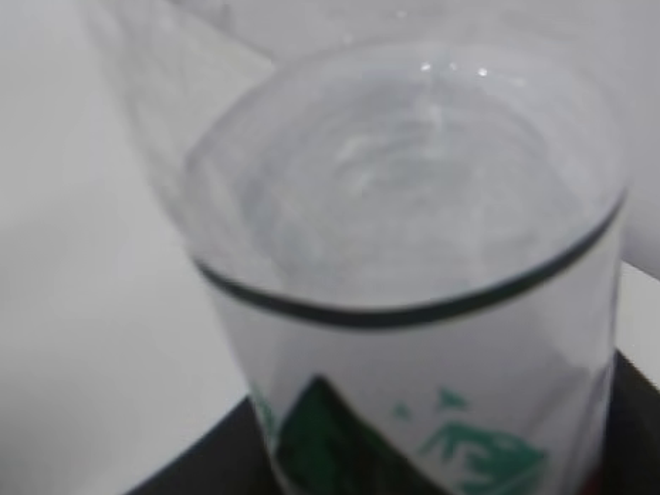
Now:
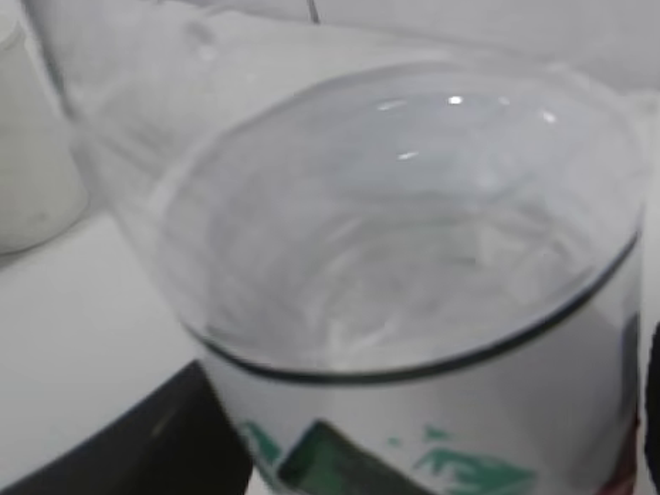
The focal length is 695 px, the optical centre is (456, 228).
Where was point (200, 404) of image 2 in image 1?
on the gripper
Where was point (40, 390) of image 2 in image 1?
out of view
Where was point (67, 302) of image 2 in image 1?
out of view
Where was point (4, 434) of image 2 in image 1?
out of view
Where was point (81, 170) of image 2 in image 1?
out of view
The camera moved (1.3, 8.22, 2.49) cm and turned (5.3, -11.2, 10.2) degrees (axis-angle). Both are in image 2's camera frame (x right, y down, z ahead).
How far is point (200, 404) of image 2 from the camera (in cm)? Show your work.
Same point in image 1: it moves with the camera, so can't triangulate
Depth ≈ 9.8 cm
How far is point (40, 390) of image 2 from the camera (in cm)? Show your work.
Same point in image 1: out of view, so can't triangulate
Depth ≈ 24.5 cm
